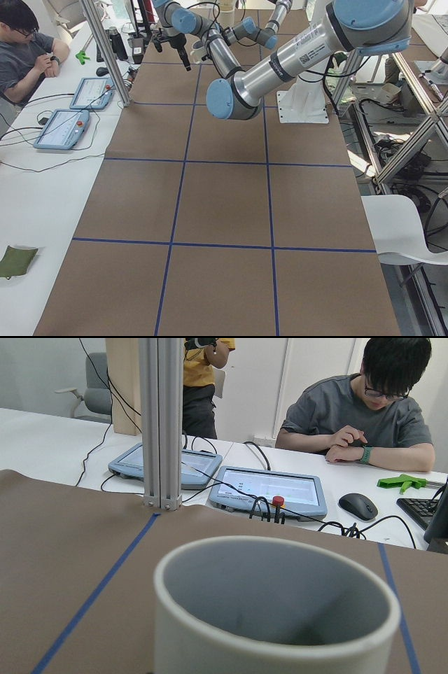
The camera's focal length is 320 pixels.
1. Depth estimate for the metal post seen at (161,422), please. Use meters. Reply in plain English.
Depth: 0.523 meters.
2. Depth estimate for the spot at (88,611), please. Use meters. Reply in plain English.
Depth: 0.400 meters.
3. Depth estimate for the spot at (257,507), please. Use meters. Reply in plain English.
Depth: 0.791 meters.
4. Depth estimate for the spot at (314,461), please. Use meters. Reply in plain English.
Depth: 1.150 meters.
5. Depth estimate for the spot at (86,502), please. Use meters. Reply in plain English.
Depth: 0.613 meters.
